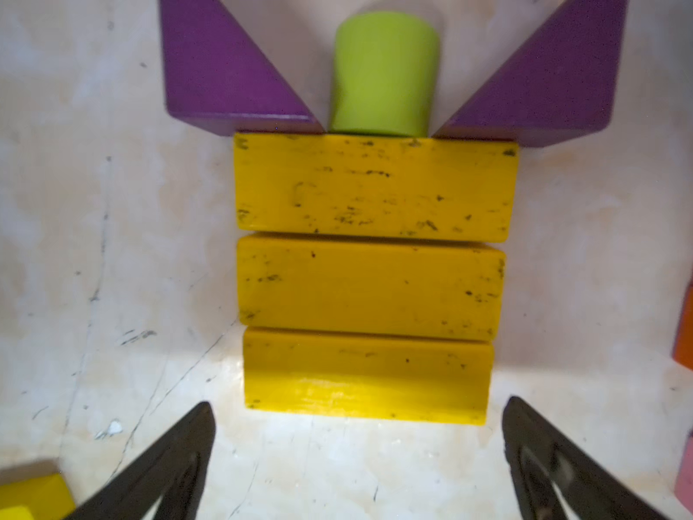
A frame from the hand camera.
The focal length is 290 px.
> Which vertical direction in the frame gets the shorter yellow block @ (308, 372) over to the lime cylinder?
Up.
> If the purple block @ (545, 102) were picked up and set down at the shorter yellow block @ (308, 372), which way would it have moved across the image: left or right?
Left.
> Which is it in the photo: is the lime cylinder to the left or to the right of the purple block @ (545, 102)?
Left.
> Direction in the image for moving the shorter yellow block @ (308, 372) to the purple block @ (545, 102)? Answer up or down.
Up.
